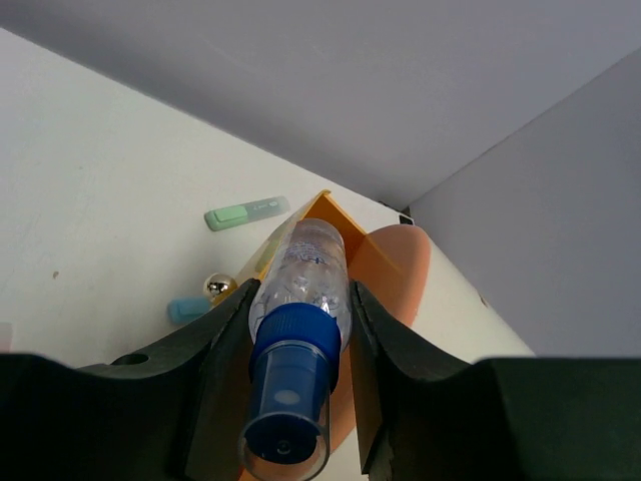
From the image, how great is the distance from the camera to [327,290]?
0.11 meters

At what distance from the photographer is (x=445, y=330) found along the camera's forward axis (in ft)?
0.63

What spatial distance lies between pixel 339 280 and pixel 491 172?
0.57 m

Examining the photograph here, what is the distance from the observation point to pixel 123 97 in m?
0.45

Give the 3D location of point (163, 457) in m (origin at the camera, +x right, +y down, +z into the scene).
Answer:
(-0.025, 0.034, 0.062)

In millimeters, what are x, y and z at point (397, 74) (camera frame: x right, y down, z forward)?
(101, -228, 518)

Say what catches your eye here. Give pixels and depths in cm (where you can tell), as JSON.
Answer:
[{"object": "drawer", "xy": [341, 224]}, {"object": "blue cap", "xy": [296, 329], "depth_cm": 9.3}]

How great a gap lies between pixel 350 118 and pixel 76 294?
41.8 centimetres

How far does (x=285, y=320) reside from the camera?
97 mm

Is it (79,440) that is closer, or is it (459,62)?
(79,440)

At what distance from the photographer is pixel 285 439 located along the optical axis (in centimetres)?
7.3

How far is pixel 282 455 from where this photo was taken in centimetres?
7.4

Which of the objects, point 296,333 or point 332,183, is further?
point 332,183

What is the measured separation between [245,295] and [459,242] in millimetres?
559

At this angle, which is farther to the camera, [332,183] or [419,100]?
[332,183]

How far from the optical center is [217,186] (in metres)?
0.48

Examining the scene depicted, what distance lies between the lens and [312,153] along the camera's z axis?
632 mm

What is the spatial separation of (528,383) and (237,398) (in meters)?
0.09
